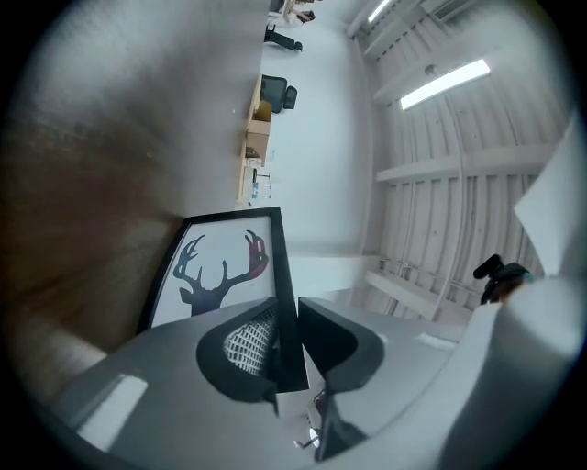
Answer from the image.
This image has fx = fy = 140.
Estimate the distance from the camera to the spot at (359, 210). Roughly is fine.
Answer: Around 2.0 meters.
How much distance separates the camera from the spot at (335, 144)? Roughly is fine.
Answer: Around 1.7 meters.
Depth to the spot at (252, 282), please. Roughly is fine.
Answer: Around 0.1 meters.
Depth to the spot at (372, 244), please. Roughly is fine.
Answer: Around 2.0 meters.
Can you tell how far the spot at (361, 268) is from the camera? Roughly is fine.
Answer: Around 1.9 meters.
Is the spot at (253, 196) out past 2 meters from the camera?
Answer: No.
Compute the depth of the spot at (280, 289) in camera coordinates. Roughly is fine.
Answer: Around 0.1 meters.
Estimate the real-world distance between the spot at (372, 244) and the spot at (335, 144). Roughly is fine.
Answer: Around 1.6 meters.
